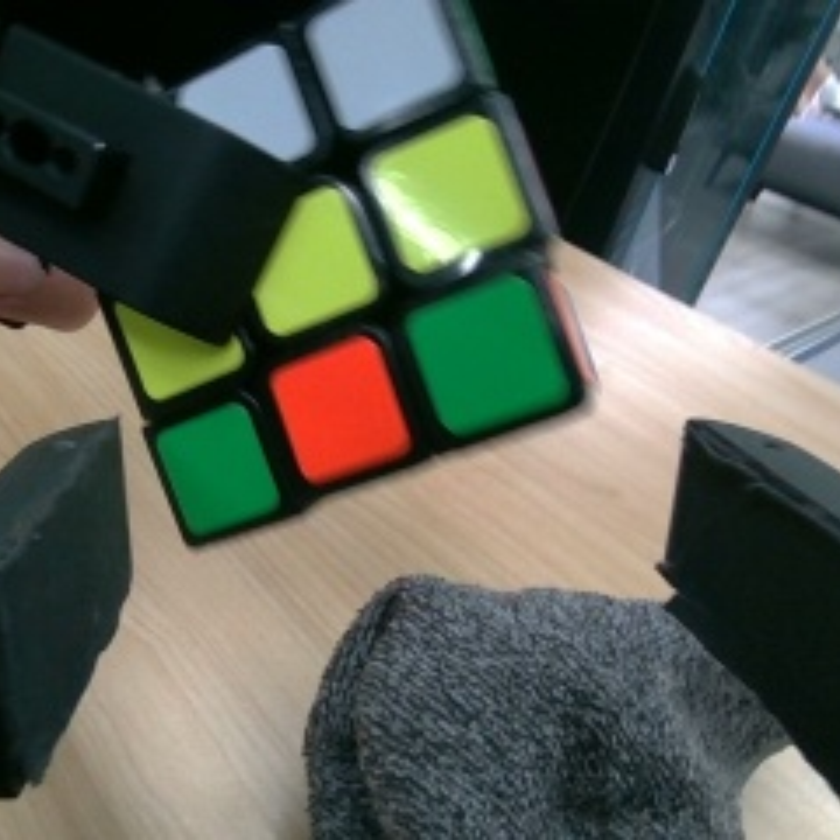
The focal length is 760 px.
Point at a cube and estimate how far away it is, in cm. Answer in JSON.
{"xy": [369, 295], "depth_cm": 7.3}
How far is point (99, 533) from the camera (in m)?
0.107
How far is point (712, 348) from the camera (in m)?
0.488
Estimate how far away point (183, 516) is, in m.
0.084
